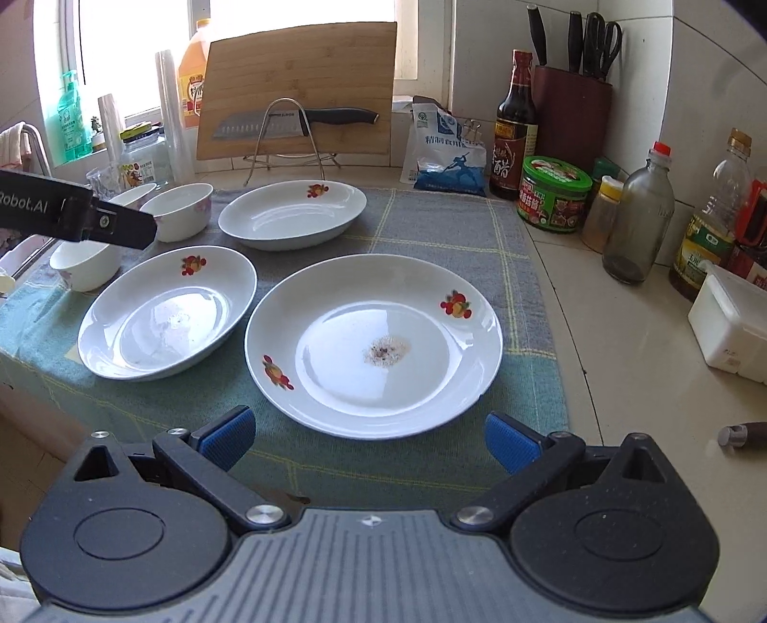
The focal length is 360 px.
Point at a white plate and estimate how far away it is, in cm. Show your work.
Location: (360, 347)
Edges: (245, 346), (502, 346)
Size in pixels = 502 − 245 = 257 px
Actual size ≈ 17.7 cm
Depth = focal length × actual size / size in pixels = 360 × 17.7 / 257 = 24.8 cm
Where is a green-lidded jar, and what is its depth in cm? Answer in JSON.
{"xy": [555, 189], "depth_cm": 39.3}
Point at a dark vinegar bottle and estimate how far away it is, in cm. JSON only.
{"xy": [515, 122], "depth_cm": 43.1}
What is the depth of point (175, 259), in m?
0.34
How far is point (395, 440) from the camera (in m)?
0.22
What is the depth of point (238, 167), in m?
0.66
